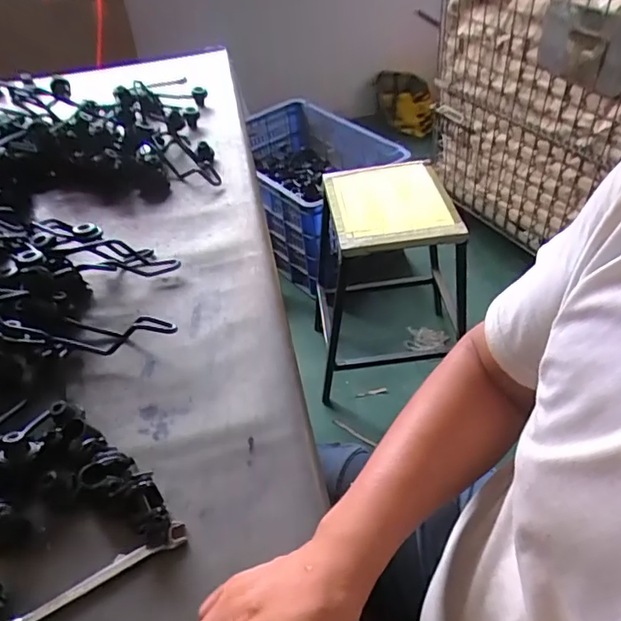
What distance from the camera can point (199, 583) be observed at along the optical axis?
17.70 inches

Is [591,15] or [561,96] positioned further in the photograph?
[561,96]

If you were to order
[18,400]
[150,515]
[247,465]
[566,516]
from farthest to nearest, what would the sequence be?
1. [18,400]
2. [247,465]
3. [150,515]
4. [566,516]

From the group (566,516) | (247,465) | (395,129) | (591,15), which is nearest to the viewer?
(566,516)

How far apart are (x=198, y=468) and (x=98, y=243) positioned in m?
0.375

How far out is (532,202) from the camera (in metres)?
1.565

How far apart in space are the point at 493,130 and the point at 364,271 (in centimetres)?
55.9

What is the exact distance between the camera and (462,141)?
5.703ft

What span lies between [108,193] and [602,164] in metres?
1.133

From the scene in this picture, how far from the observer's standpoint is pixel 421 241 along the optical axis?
1.138 meters

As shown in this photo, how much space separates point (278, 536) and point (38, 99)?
0.807 m

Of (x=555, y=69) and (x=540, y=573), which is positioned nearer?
(x=540, y=573)

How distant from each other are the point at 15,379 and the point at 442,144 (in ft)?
5.294

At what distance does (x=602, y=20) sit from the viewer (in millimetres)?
1159

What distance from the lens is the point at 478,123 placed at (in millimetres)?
1635

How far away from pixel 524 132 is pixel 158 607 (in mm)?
1471

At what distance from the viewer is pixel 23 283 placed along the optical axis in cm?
65.4

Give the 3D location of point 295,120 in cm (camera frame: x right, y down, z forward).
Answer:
(-5.4, -71.9, 210.1)

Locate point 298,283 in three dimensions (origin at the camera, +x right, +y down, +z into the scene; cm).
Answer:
(-3.7, -8.5, 179.0)

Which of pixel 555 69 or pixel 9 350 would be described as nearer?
pixel 9 350

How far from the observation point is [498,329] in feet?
1.311

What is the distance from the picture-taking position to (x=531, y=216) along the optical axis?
159.9cm

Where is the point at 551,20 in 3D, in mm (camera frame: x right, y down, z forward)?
(552, -660, 1255)
